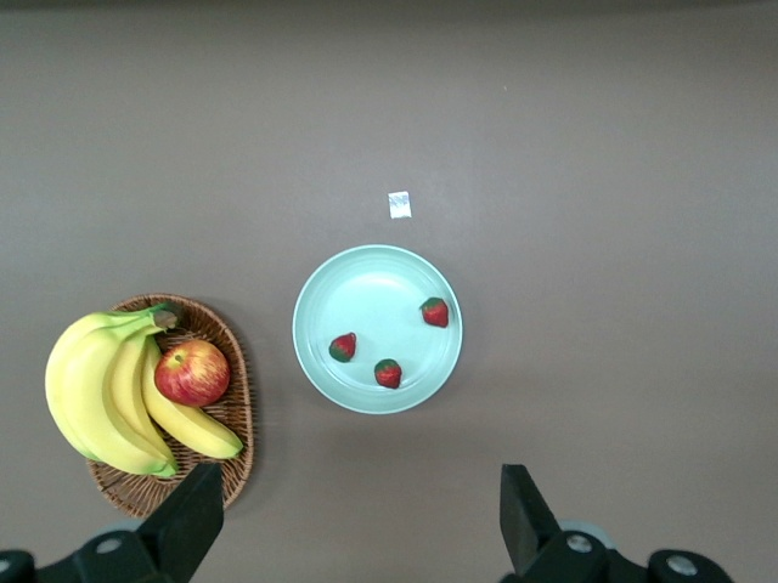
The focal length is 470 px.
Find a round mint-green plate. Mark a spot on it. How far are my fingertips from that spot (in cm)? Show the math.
Where the fingertips would meet: at (363, 474), depth ≈ 16.4 cm
Round mint-green plate: at (368, 292), depth ≈ 56.9 cm
Ahead = object depth - fingertip depth = 56.9 - 16.4 = 40.5 cm
Right of the fingertips ≈ -1.8 cm
Down from the fingertips ≈ -6.8 cm
Total distance = √(ahead² + right² + down²) = √(40.5² + (-1.8)² + (-6.8)²) = 41.1 cm
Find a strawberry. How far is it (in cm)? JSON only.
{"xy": [387, 369], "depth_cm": 54.9}
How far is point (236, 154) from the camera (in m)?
0.574
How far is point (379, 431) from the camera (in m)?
0.578
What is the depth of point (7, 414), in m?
0.596
